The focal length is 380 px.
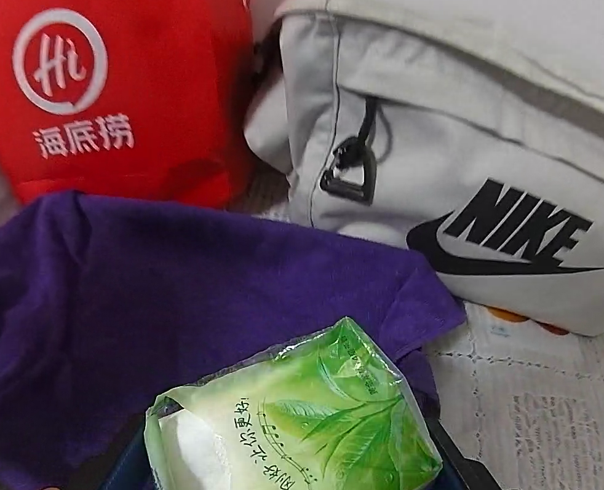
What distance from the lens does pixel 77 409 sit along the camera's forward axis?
175mm

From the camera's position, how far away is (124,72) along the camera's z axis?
8.50 inches

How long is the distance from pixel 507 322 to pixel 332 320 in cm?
13.3

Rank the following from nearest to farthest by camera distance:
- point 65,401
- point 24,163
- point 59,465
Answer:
point 59,465 < point 65,401 < point 24,163

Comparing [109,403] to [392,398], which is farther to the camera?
[109,403]

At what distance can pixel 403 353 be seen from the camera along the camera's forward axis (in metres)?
0.183

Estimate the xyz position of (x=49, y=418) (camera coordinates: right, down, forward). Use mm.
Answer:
(-149, 94, 168)

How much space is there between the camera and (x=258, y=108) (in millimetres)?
261

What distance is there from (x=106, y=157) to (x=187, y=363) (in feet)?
0.565

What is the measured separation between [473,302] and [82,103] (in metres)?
0.317

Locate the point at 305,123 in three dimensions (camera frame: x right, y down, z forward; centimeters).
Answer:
(0.3, -7.9, 23.5)

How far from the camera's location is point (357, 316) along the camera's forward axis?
226 millimetres

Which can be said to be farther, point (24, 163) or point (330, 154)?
point (24, 163)

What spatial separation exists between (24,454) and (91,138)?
0.733 ft

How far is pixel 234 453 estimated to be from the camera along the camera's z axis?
8.2 cm

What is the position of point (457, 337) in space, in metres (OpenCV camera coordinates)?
(0.103, 0.058, 0.230)

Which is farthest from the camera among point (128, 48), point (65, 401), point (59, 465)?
point (128, 48)

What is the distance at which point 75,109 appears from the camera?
23.2cm

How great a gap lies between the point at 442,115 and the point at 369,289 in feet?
0.375

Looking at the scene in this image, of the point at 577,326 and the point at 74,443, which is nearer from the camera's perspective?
the point at 74,443

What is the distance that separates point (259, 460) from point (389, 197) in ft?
0.555

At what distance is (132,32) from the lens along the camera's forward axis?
19.7cm

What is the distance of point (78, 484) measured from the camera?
0.201 ft
